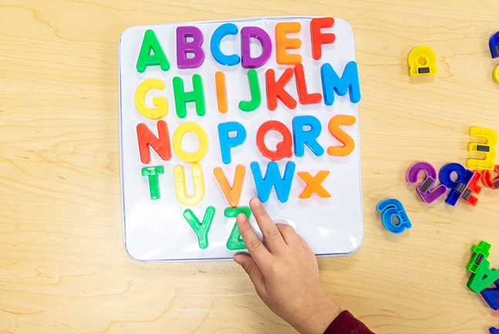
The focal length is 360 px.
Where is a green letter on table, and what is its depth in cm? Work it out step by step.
Location: (201, 226)
Edge pixels: (191, 209), (204, 248)
Apparent size = √((204 − 191)² + (248 − 209)²) = 41 px
True size ≈ 3.9 cm
Depth = focal length × true size / apparent size = 360 × 3.9 / 41 = 34.2 cm
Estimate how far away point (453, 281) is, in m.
0.370
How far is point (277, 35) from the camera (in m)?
0.350
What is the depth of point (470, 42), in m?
0.374
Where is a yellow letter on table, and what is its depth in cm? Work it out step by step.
Location: (155, 100)
Edge pixels: (145, 80), (157, 118)
Apparent size = √((157 − 145)² + (118 − 80)²) = 40 px
True size ≈ 3.9 cm
Depth = focal length × true size / apparent size = 360 × 3.9 / 40 = 35.1 cm
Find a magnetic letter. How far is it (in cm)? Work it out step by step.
Location: (154, 141)
Edge pixels: (143, 123), (164, 160)
Apparent size = √((164 − 143)² + (160 − 123)²) = 43 px
True size ≈ 4.1 cm
Depth = focal length × true size / apparent size = 360 × 4.1 / 43 = 34.3 cm
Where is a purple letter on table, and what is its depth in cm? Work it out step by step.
Location: (189, 47)
Edge pixels: (188, 26), (190, 67)
Apparent size = √((190 − 188)² + (67 − 26)²) = 41 px
True size ≈ 4.0 cm
Depth = focal length × true size / apparent size = 360 × 4.0 / 41 = 35.1 cm
